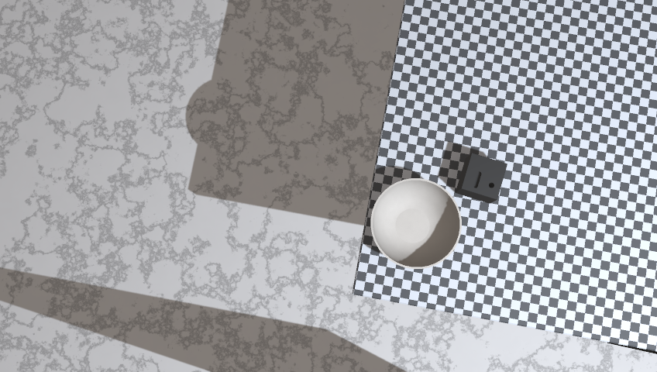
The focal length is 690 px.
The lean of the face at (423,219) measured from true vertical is 90°.
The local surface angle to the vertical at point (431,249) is 47°.
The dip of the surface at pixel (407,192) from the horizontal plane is 49°.
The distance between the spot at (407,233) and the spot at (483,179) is 155 millimetres.
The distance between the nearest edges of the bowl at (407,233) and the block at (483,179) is 20 millimetres.
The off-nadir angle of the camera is 8°.
